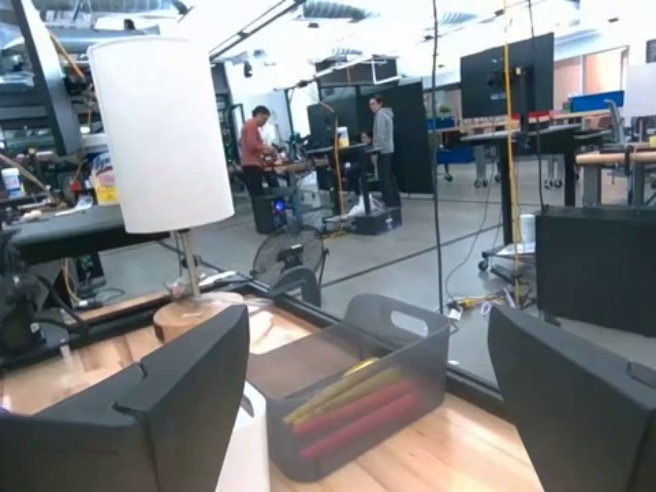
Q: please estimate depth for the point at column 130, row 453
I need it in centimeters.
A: 5.4
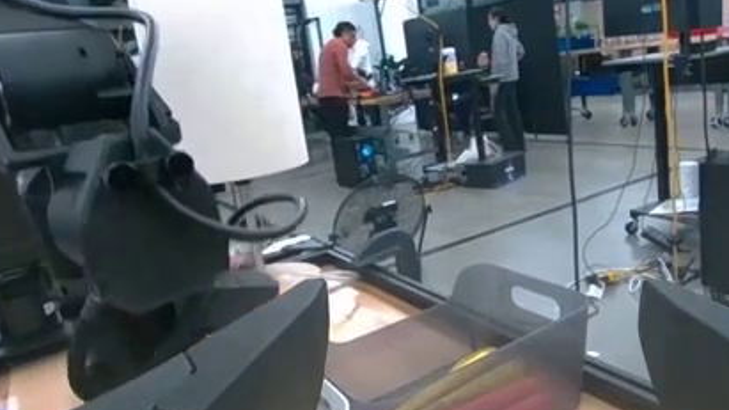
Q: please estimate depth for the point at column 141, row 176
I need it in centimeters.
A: 26.1
